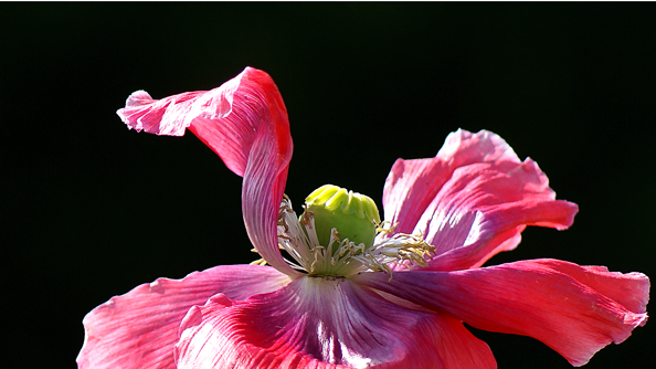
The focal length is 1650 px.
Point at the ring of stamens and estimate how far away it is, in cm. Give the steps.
Position in the image: (345, 249)
Edge pixels: (277, 239), (431, 256)
Size in pixels = √((431 − 277)² + (256 − 239)²) = 155 px
Actual size ≈ 3.2 cm
Distance from the camera = focal length × actual size ÷ size in pixels = 1650 × 3.2 ÷ 155 = 34.1 cm
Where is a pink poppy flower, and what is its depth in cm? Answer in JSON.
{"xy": [326, 329], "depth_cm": 32.0}
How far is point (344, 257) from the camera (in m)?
0.333
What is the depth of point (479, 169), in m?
0.368
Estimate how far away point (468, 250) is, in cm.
34.8
